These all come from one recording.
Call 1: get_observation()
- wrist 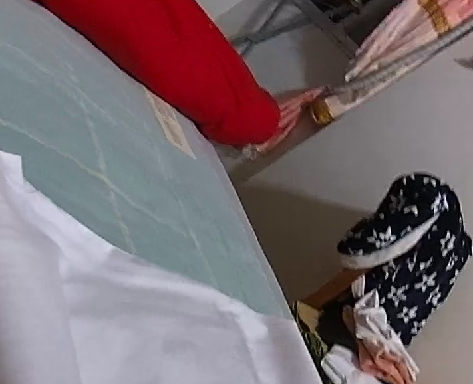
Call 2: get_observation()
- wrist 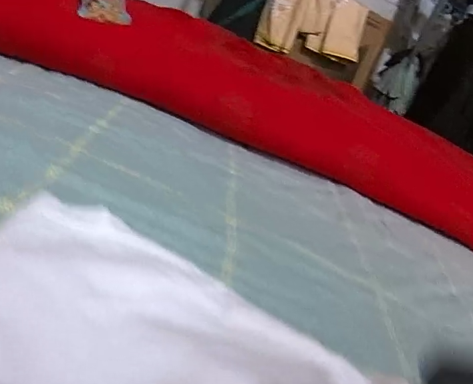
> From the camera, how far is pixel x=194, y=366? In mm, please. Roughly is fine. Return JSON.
{"answer_mm": 253}
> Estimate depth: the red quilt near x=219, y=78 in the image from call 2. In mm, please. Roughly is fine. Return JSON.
{"answer_mm": 719}
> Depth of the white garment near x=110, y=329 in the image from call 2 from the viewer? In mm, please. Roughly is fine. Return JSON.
{"answer_mm": 251}
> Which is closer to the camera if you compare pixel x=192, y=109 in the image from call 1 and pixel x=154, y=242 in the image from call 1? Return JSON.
{"answer": "pixel x=154, y=242 in the image from call 1"}
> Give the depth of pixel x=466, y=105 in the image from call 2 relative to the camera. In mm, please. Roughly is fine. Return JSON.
{"answer_mm": 1604}
